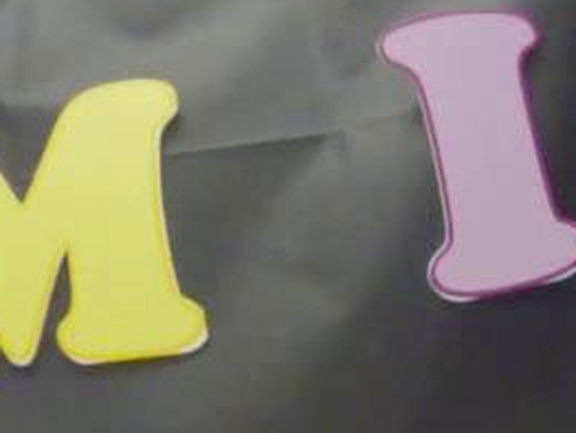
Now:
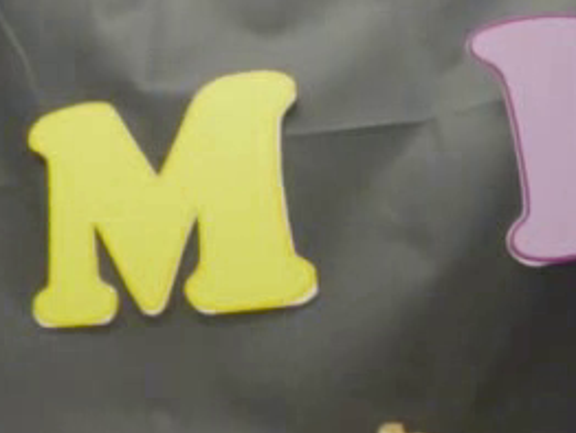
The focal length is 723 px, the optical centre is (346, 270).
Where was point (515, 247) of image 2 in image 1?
[436, 280]
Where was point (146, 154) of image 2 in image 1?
[7, 178]
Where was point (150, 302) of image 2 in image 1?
[18, 350]
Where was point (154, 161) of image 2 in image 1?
[17, 186]
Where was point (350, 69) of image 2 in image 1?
[241, 75]
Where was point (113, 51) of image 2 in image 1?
out of view
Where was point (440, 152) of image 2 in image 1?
[346, 171]
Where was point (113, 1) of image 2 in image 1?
out of view
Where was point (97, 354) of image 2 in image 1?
out of view
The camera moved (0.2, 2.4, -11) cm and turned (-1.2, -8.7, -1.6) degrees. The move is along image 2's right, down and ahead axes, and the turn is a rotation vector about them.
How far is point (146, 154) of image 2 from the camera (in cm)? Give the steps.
In image 1: (7, 178)
Lens distortion: too large to triangulate
Depth by eye ≈ 84.0 cm
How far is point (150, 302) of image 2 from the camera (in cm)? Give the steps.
In image 1: (18, 350)
Lens distortion: too large to triangulate
Depth by eye ≈ 80.2 cm
